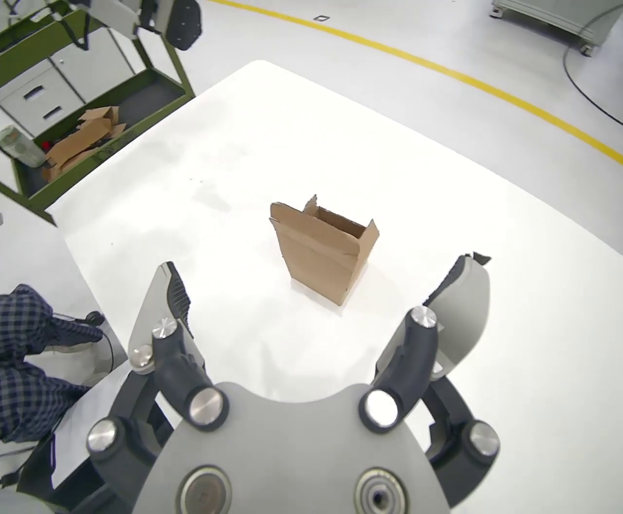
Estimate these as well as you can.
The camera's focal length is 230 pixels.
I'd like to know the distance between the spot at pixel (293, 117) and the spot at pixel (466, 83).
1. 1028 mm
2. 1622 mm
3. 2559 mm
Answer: 2
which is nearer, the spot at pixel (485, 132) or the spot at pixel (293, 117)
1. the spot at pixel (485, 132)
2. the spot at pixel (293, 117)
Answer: 2
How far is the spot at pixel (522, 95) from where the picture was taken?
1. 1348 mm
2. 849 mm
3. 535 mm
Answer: 1
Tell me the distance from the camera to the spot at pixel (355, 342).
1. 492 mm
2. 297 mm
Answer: 2
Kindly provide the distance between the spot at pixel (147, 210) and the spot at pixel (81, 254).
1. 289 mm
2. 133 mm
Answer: 2
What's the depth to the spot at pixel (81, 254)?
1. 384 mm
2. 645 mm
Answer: 1
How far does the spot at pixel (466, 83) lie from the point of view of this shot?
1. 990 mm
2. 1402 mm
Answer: 2
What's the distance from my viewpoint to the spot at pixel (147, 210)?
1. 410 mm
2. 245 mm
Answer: 1
